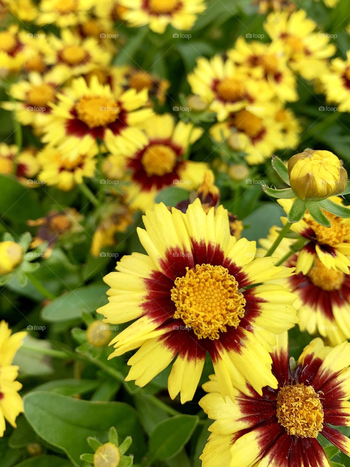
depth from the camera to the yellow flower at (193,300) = 14.6 cm
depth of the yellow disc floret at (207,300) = 14.6 cm
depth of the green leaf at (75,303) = 19.5 cm
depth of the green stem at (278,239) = 15.5 cm
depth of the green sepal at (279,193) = 15.2 cm
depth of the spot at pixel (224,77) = 25.1 cm
